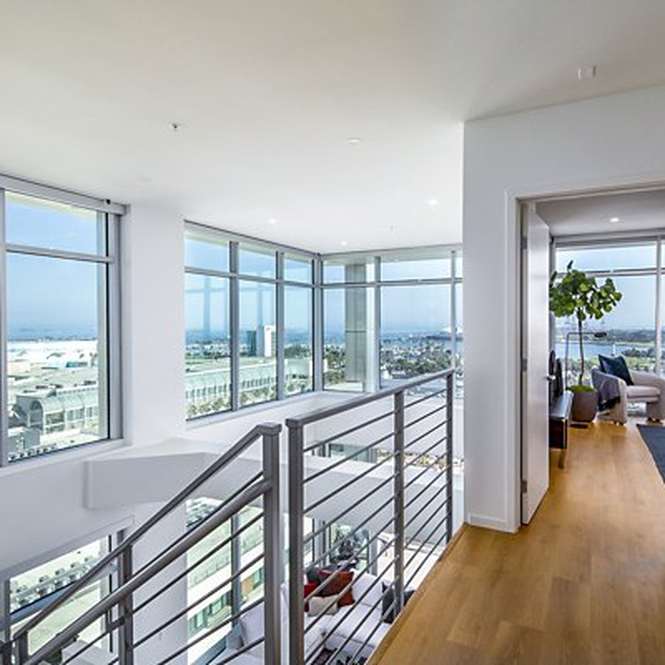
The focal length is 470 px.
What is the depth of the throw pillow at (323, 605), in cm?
509.4
